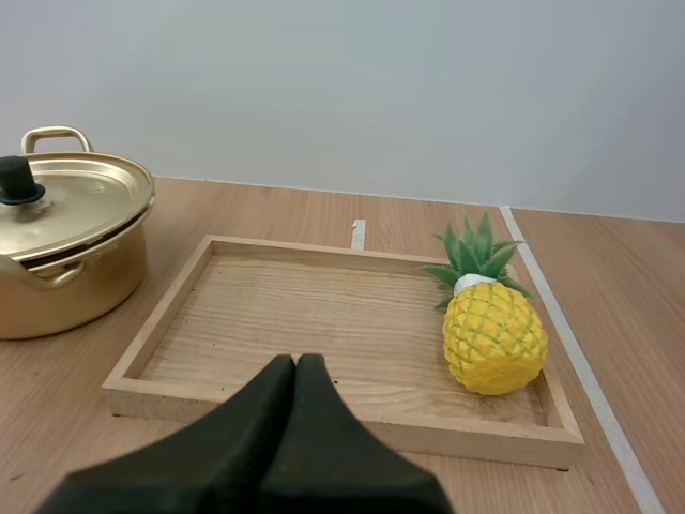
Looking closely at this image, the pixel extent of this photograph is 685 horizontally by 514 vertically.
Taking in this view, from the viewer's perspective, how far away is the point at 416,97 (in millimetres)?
416

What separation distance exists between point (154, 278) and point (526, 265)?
32.8 cm

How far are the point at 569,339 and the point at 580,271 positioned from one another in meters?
0.101

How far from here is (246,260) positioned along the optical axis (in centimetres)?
35.1

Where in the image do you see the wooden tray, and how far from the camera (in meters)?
[310,312], 0.305 meters

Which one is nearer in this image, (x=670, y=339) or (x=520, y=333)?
(x=520, y=333)

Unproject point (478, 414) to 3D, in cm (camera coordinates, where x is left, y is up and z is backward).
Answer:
(-7.8, -9.0, -24.2)

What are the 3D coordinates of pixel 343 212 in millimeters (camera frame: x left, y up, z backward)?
(2, 52, -445)

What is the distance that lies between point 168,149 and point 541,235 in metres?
0.419

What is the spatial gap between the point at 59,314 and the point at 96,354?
3.6 centimetres

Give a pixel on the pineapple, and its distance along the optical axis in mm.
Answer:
(493, 337), 222 mm

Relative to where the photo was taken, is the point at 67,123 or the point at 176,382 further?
the point at 67,123

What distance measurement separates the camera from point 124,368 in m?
0.235

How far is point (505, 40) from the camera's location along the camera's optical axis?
14.92 inches

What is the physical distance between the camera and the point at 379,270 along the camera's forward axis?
0.347 meters

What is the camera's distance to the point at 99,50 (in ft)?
1.352

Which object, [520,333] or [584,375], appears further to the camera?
[584,375]

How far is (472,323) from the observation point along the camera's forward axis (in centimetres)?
23.2

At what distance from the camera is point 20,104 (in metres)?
0.451
